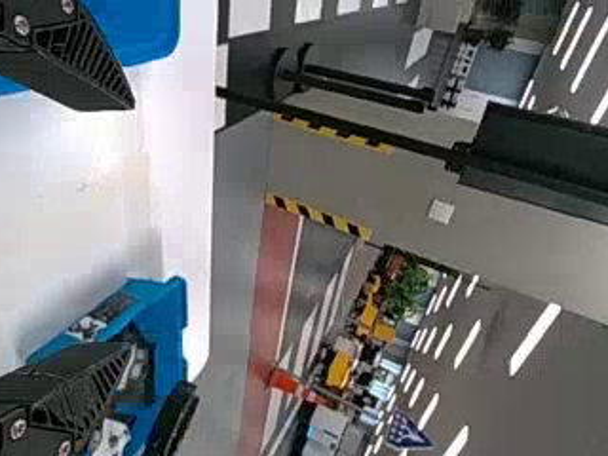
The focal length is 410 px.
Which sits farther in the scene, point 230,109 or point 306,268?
point 306,268

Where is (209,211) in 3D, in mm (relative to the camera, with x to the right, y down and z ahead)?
(-172, -30, 743)

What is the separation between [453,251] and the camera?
8.436 ft

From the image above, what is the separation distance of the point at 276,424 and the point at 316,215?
16.578ft

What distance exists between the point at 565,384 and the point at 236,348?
9.715 feet

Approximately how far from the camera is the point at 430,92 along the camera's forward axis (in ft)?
7.96

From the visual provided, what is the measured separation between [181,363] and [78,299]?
24.1 cm

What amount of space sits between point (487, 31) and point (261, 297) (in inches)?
414.83

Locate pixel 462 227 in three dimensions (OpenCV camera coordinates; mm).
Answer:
(930, -6, 2474)

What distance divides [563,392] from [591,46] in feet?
19.15

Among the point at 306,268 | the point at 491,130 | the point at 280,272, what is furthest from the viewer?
the point at 306,268

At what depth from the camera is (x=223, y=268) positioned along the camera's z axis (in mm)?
2765

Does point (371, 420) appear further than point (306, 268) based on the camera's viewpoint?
Yes

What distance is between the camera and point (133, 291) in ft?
1.83

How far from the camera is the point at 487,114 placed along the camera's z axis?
5.138ft

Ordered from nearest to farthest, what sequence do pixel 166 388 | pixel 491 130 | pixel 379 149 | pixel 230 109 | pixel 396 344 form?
pixel 166 388, pixel 491 130, pixel 230 109, pixel 379 149, pixel 396 344

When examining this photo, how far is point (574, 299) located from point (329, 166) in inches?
63.19

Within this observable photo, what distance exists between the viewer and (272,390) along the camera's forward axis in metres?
5.50

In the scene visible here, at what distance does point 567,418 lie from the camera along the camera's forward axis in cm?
354.3

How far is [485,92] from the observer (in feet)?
37.26

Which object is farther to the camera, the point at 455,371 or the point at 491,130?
the point at 455,371

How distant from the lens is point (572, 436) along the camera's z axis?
3370 millimetres

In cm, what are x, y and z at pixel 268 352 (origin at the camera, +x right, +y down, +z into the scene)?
(-40.6, 141.3, 465.5)
